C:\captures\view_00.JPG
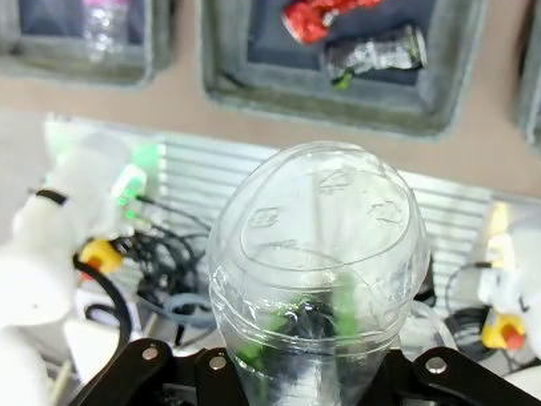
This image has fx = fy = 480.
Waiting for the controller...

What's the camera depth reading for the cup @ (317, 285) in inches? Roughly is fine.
roughly 4 inches
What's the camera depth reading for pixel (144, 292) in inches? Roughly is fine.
roughly 41 inches
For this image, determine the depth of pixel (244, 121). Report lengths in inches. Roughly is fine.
roughly 25 inches
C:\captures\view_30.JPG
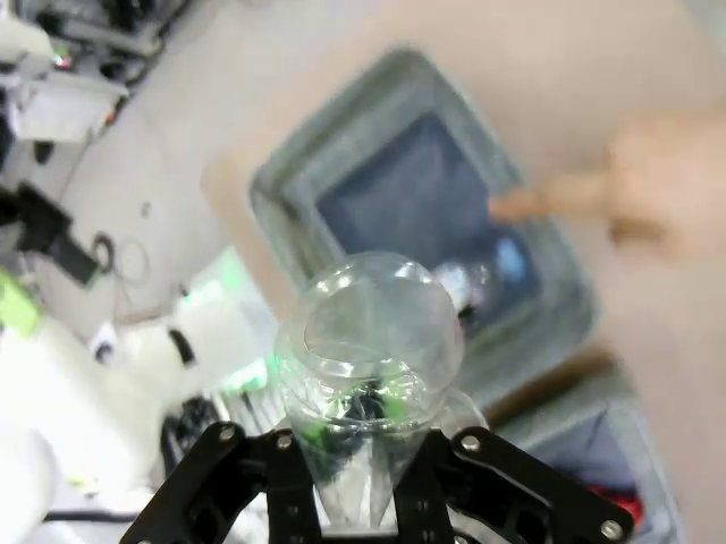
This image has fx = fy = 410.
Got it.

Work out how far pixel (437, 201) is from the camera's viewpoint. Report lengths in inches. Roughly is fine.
roughly 16 inches
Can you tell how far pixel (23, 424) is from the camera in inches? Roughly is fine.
roughly 12 inches
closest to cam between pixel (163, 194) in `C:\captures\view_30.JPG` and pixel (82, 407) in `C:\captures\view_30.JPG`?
pixel (82, 407) in `C:\captures\view_30.JPG`
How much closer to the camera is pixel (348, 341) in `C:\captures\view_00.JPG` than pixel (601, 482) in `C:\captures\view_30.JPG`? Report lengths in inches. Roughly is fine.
11 inches
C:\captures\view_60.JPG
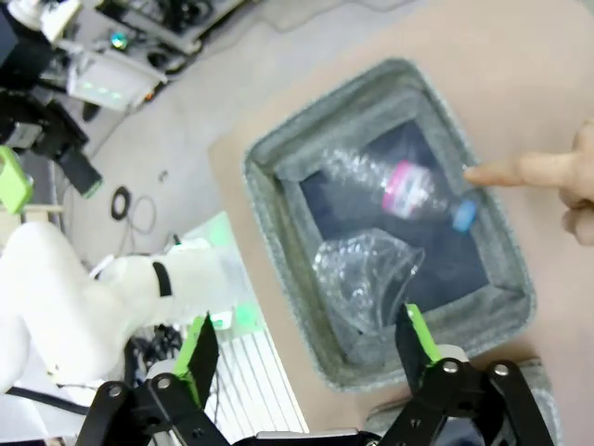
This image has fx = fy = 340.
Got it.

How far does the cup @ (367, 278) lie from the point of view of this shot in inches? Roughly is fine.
roughly 15 inches
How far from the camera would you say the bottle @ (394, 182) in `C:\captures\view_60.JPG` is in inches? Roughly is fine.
roughly 14 inches
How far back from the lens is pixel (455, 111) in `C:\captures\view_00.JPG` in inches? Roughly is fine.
roughly 19 inches
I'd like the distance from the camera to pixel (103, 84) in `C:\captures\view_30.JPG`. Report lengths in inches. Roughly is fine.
roughly 65 inches
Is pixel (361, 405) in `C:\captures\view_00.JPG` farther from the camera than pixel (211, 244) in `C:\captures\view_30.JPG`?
no
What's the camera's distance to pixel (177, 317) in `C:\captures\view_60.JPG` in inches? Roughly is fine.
roughly 21 inches
